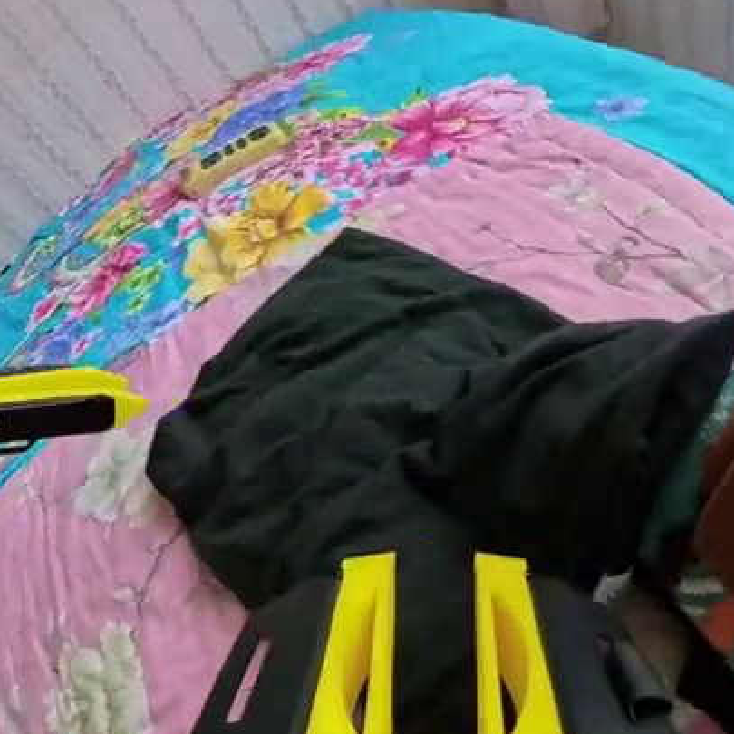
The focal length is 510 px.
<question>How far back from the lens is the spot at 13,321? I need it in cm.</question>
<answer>Roughly 120.6 cm from the viewpoint.</answer>
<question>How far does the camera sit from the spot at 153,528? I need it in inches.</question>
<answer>20.0 in, roughly.</answer>
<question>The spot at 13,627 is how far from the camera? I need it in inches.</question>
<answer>It's 21.3 in away.</answer>
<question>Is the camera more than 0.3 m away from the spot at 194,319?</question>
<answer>yes</answer>
